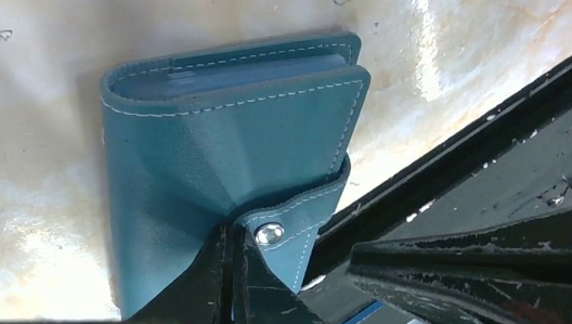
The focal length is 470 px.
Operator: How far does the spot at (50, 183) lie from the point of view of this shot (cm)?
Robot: Depth: 12 centimeters.
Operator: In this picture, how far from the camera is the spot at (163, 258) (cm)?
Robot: Roughly 14 centimeters.
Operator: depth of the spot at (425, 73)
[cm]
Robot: Approximately 18 centimeters.
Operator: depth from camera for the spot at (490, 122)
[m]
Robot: I'd say 0.24 meters.
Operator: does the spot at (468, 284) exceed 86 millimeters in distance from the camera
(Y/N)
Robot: Y.
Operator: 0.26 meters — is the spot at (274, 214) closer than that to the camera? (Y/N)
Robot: Y.
